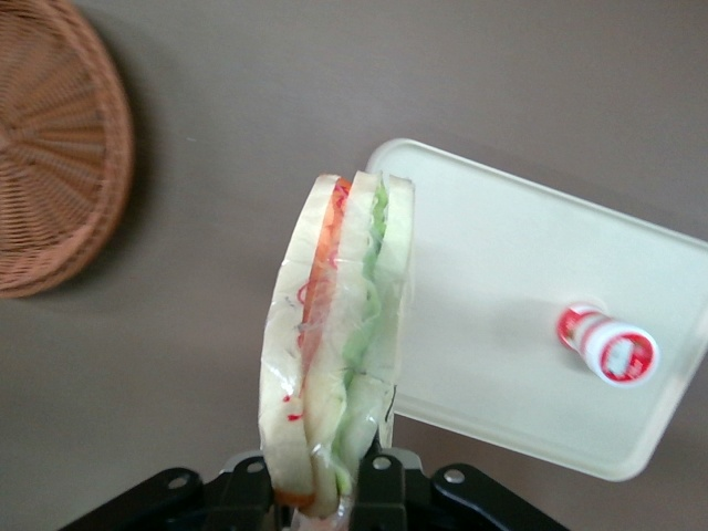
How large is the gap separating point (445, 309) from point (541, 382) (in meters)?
0.127

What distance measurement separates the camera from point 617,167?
399mm

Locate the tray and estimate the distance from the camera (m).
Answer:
[497,288], 0.419 m

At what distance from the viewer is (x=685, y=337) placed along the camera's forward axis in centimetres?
42.1

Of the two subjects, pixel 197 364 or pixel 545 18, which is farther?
pixel 197 364

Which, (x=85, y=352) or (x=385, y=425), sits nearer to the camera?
(x=385, y=425)

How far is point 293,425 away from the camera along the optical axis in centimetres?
11.0

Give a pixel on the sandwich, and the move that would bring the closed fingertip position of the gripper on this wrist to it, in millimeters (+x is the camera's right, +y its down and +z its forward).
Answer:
(337, 343), offset (7, -33, -45)

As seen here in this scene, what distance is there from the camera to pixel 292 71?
39.0 centimetres

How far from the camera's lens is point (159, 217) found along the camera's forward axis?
41.8 centimetres

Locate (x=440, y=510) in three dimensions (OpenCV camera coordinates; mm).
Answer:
(20, 57, 102)

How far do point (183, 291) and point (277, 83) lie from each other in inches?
8.73

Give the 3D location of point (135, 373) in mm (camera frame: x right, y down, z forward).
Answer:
(-234, 107, 450)

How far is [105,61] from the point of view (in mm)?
344

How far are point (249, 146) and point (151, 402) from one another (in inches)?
11.34

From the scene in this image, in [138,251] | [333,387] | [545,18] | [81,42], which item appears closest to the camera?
[333,387]

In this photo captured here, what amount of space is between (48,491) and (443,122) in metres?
0.580

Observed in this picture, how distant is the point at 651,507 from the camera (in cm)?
45.8

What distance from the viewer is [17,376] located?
17.84 inches
